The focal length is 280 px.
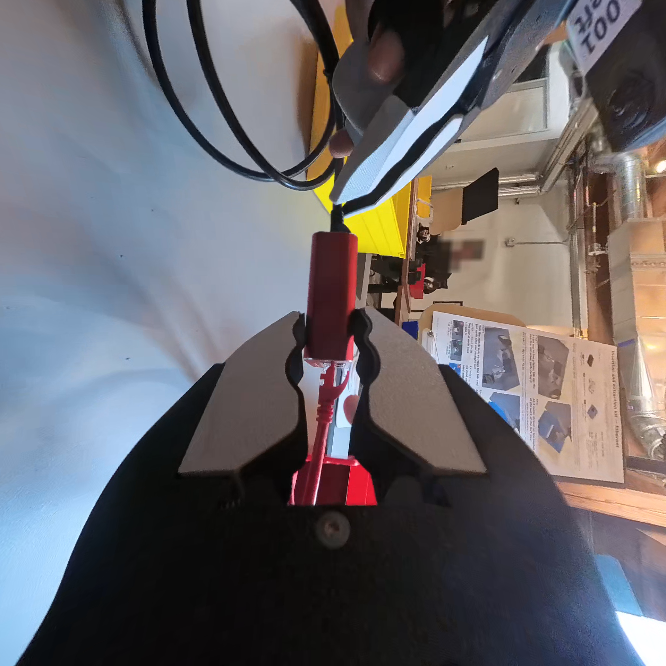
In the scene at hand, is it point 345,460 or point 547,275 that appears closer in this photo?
point 345,460

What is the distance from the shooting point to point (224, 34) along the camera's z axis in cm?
20.2

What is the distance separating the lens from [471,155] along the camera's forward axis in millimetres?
4570

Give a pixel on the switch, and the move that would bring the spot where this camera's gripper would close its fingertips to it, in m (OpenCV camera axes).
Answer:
(331, 288), offset (0.000, -0.013, -0.012)

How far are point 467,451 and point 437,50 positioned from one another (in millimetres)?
157

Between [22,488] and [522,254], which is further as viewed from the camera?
[522,254]

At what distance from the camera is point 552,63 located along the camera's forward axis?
426.5 centimetres

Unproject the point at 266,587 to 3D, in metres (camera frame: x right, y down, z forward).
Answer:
(-0.010, 0.039, 0.043)

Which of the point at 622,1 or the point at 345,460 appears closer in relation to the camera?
the point at 622,1

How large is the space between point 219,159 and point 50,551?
22.7cm

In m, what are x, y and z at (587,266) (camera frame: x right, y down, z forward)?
(3.029, -0.792, 3.331)

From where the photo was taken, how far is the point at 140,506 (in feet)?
0.184

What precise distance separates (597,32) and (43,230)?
27.0cm

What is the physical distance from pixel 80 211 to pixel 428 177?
8.633ft

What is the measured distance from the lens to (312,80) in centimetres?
34.2

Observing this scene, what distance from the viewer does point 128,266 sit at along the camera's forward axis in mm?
150

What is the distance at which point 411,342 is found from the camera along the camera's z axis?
10.4 cm

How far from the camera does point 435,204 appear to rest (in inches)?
84.13

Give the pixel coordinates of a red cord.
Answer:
[324,407]
